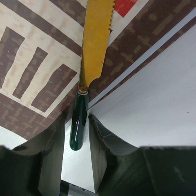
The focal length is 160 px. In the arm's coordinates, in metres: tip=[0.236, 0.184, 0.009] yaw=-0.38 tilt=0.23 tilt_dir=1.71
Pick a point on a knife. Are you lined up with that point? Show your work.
Knife: pixel (93, 41)
Spot straight below the gripper: (76, 116)
Gap right in the picture ≈ 0.012 m
Gap up in the picture ≈ 0.074 m
Picture right, in the arm's axes = (cos(yaw), sin(yaw)) = (cos(-0.38), sin(-0.38)) = (0.929, -0.371)
Picture up, in the arm's axes = (-sin(yaw), cos(yaw)) = (0.371, 0.929)
Move = gap right * picture right + gap up * picture up = 0.012 * (0.929, -0.371) + 0.074 * (0.371, 0.929) = (0.039, 0.064) m
Target = tip + move = (0.236, 0.184) + (0.039, 0.064) = (0.275, 0.248) m
Distance to move = sqrt(0.039^2 + 0.064^2) = 0.075 m
Lined up (within 0.02 m)? 0.075 >= 0.02, so no
